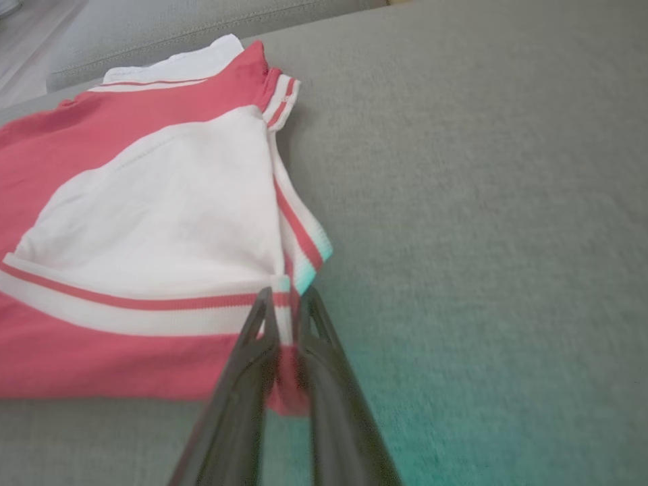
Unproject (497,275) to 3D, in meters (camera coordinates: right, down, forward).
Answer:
(0.069, 0.013, 0.141)

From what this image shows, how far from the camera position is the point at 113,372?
0.119m

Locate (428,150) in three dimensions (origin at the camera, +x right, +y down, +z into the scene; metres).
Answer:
(0.053, -0.047, 0.182)

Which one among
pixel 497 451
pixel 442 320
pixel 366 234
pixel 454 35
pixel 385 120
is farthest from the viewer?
pixel 454 35

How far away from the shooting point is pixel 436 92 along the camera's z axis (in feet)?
0.694

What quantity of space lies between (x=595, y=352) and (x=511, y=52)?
0.638 ft

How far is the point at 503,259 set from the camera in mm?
144

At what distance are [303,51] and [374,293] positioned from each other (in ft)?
0.717

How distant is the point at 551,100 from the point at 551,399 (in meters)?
0.159

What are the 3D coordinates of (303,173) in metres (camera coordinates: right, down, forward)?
(-0.012, -0.037, 0.183)

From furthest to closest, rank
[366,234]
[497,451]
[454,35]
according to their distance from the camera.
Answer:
1. [454,35]
2. [366,234]
3. [497,451]

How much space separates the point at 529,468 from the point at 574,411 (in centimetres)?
2.5

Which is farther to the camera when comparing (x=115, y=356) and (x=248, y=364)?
(x=115, y=356)

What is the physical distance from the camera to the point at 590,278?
13.7 centimetres

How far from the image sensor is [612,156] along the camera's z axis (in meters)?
0.169

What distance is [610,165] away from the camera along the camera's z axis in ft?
0.546

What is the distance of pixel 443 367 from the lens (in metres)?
0.124

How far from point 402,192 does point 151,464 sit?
16.0 centimetres

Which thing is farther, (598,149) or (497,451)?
(598,149)

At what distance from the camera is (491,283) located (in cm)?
13.9

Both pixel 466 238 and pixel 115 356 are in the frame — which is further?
pixel 466 238

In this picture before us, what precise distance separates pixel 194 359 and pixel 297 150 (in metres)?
0.128

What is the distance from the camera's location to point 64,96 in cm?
31.1
